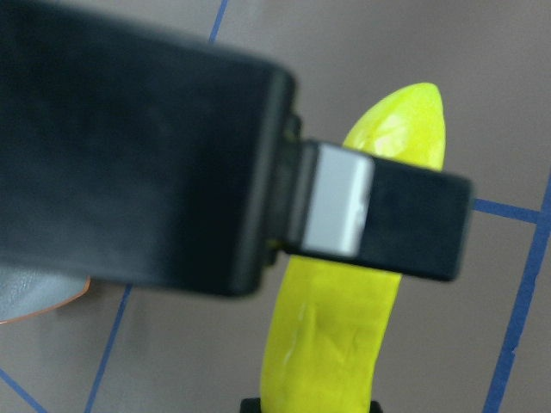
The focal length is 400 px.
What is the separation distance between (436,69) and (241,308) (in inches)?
11.95

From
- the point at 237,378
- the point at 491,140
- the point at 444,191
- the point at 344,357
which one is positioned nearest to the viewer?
the point at 444,191

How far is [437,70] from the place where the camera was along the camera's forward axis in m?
0.37

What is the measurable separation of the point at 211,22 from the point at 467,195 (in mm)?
512

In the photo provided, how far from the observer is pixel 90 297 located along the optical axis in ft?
1.73

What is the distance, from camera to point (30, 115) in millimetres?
51

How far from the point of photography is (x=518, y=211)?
1.037 ft

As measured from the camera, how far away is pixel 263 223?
6.0cm

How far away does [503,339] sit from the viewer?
304 mm

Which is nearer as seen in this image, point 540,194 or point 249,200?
point 249,200

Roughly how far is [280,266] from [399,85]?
8.39 inches

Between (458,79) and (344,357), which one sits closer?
(344,357)

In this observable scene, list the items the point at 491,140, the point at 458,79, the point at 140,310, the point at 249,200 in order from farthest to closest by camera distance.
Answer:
the point at 140,310
the point at 458,79
the point at 491,140
the point at 249,200

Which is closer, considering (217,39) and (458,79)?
(458,79)

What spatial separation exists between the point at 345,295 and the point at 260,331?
0.29m

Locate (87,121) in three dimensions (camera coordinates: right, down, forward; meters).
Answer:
(-0.025, -0.011, 0.052)

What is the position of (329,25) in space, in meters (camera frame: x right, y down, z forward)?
(0.059, -0.197, 0.434)

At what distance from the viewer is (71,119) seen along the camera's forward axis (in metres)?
0.05

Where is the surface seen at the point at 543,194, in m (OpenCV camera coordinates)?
(0.210, -0.009, 0.310)

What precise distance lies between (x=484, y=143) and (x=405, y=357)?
194mm

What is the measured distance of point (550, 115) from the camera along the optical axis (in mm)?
319

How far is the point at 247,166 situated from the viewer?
5.7 cm
